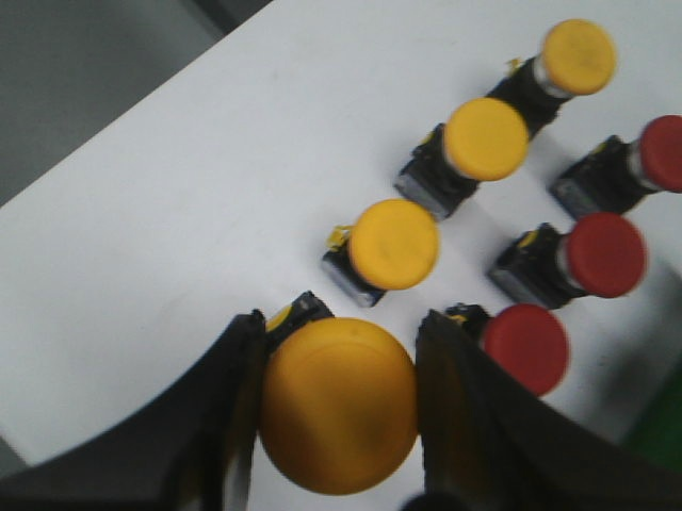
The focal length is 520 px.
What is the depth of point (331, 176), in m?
0.292
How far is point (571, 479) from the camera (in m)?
0.062
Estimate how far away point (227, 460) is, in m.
0.087
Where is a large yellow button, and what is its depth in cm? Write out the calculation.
Location: (339, 383)
Endpoints: (261, 406), (416, 406)
Span in pixels = 416 - 261 = 155 px
Real span: about 3.5 cm
Distance from the camera = focal length * real span / span in pixels = 520 * 3.5 / 155 = 11.7 cm
